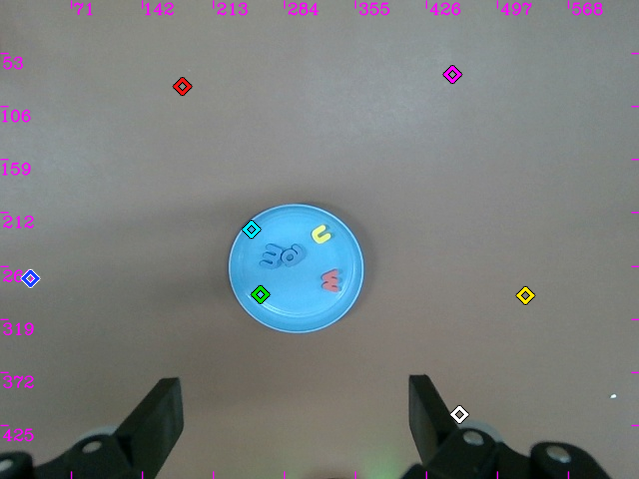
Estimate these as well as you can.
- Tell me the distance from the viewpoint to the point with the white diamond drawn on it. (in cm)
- approx. 65.3 centimeters
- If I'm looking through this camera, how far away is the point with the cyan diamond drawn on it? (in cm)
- approx. 56.3 centimeters
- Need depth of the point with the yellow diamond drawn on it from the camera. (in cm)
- approx. 60.0 centimeters
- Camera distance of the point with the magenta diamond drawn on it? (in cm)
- approx. 52.5 centimeters
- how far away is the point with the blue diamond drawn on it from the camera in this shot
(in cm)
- approx. 60.1 centimeters
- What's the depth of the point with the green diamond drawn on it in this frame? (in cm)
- approx. 59.8 centimeters
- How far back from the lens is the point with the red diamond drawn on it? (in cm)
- approx. 53.3 centimeters
